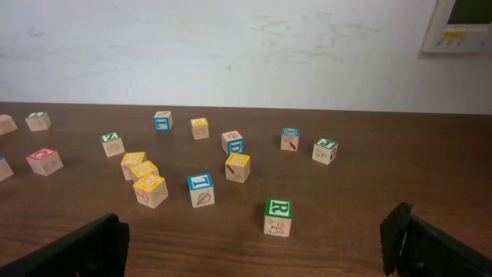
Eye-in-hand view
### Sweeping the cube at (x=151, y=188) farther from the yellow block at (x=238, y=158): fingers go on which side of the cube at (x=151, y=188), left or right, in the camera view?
right

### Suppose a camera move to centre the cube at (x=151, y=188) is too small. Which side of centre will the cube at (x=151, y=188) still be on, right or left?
left

